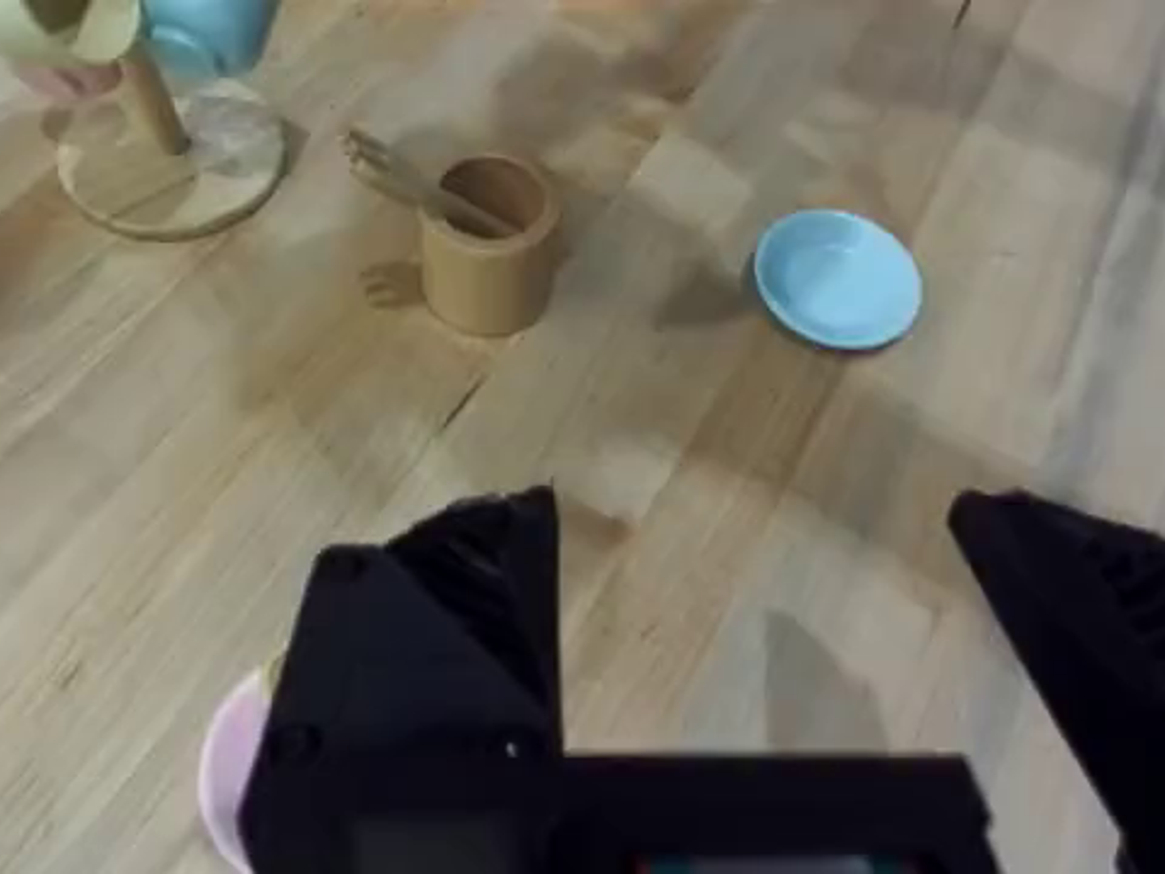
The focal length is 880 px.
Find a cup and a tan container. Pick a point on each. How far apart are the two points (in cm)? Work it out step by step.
Cup: pixel (214, 35), depth ≈ 32.8 cm
Tan container: pixel (484, 270), depth ≈ 35.1 cm
Gap across the image ≈ 12.9 cm
Depth gap = 35.1 − 32.8 = 2.3 cm
Total distance = √(gap across the image² + depth gap²) = √(12.9² + 2.3²) = 13.1 cm
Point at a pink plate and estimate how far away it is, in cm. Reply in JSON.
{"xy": [231, 744], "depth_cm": 29.8}
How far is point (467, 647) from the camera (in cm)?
12.1
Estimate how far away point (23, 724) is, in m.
0.303
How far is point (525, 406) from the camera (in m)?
0.378
